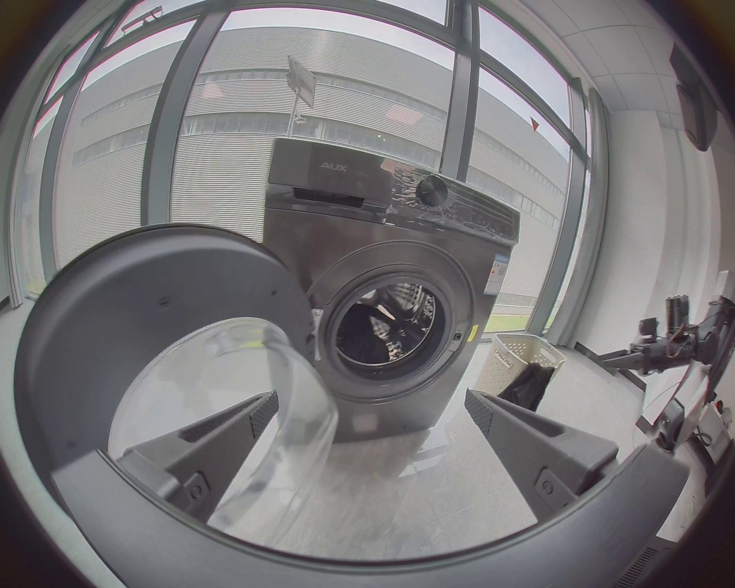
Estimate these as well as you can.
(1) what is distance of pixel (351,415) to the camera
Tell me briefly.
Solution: Looking through the camera, pixel (351,415) is about 535 millimetres away.
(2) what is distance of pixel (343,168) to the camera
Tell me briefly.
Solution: Looking through the camera, pixel (343,168) is about 298 millimetres away.
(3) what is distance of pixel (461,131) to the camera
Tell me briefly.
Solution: Looking through the camera, pixel (461,131) is about 783 millimetres away.
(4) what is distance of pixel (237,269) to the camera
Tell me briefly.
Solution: Looking through the camera, pixel (237,269) is about 162 millimetres away.
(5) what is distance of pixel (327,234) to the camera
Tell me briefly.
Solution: Looking through the camera, pixel (327,234) is about 337 millimetres away.
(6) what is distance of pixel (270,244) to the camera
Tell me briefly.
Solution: Looking through the camera, pixel (270,244) is about 320 millimetres away.
